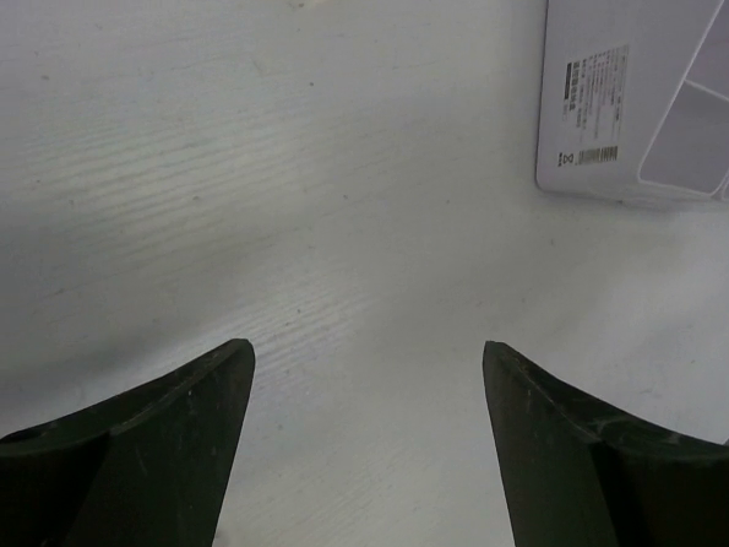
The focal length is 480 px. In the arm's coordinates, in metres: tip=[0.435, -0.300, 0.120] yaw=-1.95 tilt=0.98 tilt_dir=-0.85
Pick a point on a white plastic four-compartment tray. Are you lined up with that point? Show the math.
White plastic four-compartment tray: at (576, 48)
Going straight down, the gripper lands at: (263, 324)
Error right in the image ≈ 0.180 m
Error up in the image ≈ 0.158 m
Image right, in the arm's axes = (cos(yaw), sin(yaw)) = (cos(-1.95), sin(-1.95)) = (-0.370, -0.929)
Image up, in the arm's axes = (-sin(yaw), cos(yaw)) = (0.929, -0.370)
Move = error right × image right + error up × image up = 0.180 × (-0.370, -0.929) + 0.158 × (0.929, -0.370) = (0.080, -0.226) m
Target = tip + move = (0.435, -0.300) + (0.080, -0.226) = (0.515, -0.526) m
Length of the move = √(0.080² + (-0.226)²) = 0.240 m
Lined up (within 0.02 m)? 0.240 ≥ 0.02, so no
